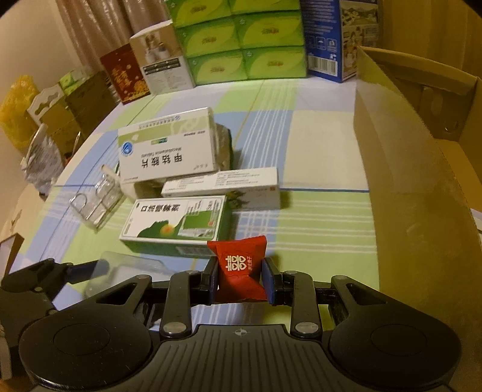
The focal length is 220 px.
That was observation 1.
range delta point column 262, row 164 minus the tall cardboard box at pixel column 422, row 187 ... 18.6 cm.
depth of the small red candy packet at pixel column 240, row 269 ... 13.1 cm.
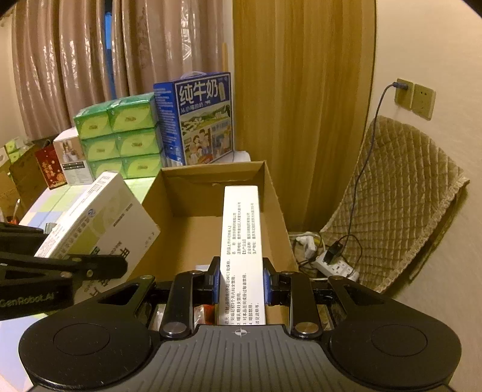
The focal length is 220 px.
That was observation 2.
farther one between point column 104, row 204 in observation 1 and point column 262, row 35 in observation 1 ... Point column 262, row 35 in observation 1.
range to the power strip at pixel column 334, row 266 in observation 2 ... 68.2 cm.
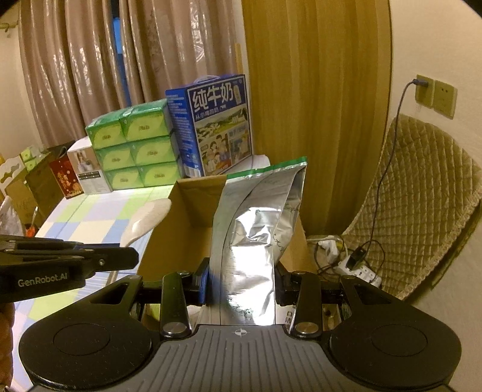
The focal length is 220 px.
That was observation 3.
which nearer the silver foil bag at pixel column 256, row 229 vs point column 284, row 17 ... The silver foil bag at pixel column 256, row 229.
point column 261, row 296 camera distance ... 9.8 cm.
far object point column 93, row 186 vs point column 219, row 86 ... Point column 93, row 186.
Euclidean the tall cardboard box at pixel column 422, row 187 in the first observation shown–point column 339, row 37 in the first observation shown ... 38.7 cm.
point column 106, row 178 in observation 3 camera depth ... 65.0 cm.
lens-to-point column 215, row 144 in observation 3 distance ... 61.4 cm.
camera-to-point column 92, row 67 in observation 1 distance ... 127.4 cm.
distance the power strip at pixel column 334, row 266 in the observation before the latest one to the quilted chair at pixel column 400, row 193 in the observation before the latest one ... 31.5 cm.
